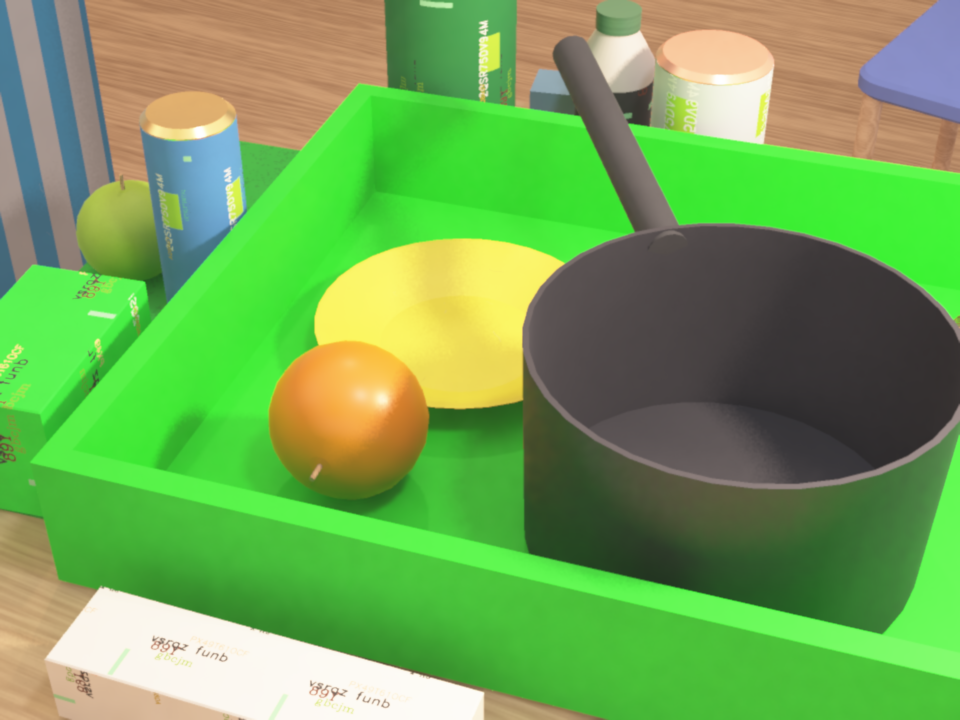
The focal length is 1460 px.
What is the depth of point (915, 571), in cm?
66.8
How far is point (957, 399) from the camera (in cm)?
65.1
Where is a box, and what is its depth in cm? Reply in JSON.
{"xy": [56, 360], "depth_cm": 72.9}
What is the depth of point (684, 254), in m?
0.743
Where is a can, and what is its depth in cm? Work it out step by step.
Pixel: (191, 179)
Edge pixels: (151, 201), (243, 187)
Size in pixels = √((243 − 151)² + (201 − 187)²) = 93 px
True size ≈ 5.2 cm
Depth = focal length × true size / size in pixels = 1460 × 5.2 / 93 = 81.6 cm
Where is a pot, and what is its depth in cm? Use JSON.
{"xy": [733, 402], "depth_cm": 79.7}
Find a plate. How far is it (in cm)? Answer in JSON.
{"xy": [443, 314], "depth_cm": 87.2}
